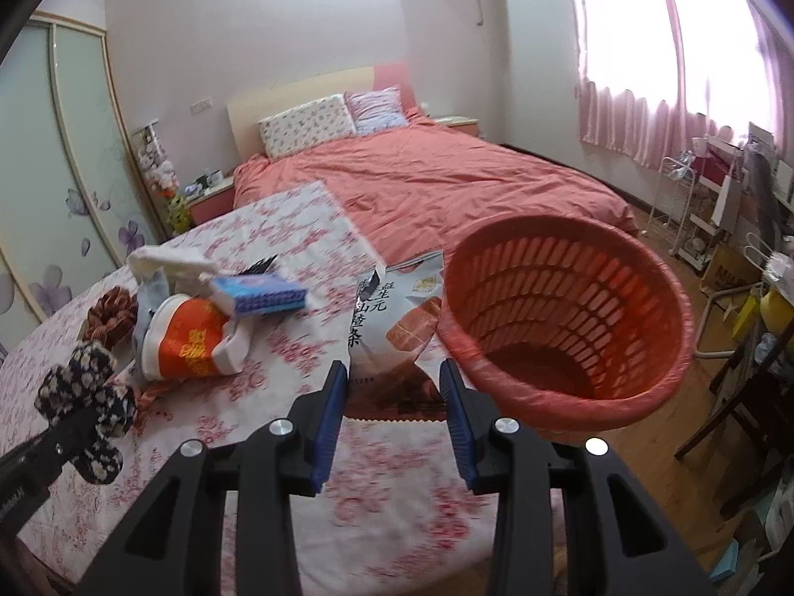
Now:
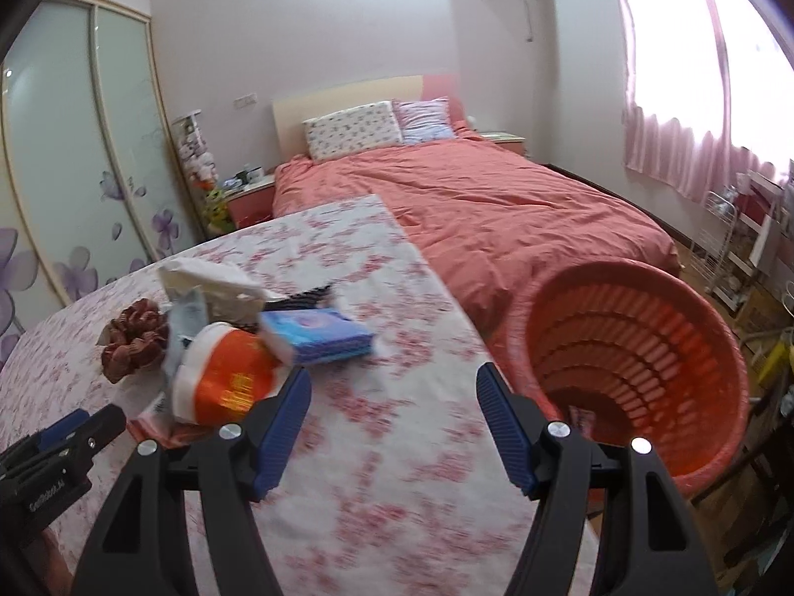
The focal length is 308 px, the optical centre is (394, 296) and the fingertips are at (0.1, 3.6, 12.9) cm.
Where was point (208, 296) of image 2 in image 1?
[171, 277]
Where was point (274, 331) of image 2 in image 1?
[220, 290]
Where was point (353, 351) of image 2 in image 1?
[288, 304]
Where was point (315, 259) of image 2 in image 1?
[263, 241]
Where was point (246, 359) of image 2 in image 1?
[201, 318]
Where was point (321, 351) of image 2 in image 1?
[258, 302]
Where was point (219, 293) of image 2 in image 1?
[179, 273]
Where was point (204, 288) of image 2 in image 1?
[166, 269]
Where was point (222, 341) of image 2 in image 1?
[181, 307]
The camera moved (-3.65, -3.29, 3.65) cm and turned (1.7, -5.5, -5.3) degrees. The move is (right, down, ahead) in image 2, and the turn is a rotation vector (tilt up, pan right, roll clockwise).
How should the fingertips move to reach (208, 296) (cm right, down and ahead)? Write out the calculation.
In image 1: (171, 277)
Lens distortion: too large to triangulate
Depth by eye ≈ 23.5 cm
Right of the camera ≈ -16.3 cm
Down from the camera ≈ 0.0 cm
From the fingertips = (right, down, depth) − fingertips = (-16.3, 0.0, 23.5) − (0.1, 3.6, 12.9) = (-16.4, -3.6, 10.6) cm
Between the fingers? no
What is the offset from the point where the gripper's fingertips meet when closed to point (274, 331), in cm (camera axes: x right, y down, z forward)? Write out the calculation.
In image 1: (220, 290)
Lens distortion: too large to triangulate
Depth by eye ≈ 19.0 cm
Right of the camera ≈ -7.9 cm
Down from the camera ≈ 2.3 cm
From the fingertips = (right, down, depth) − fingertips = (-7.9, 2.3, 19.0) − (0.1, 3.6, 12.9) = (-8.0, -1.3, 6.1) cm
Between the fingers? no
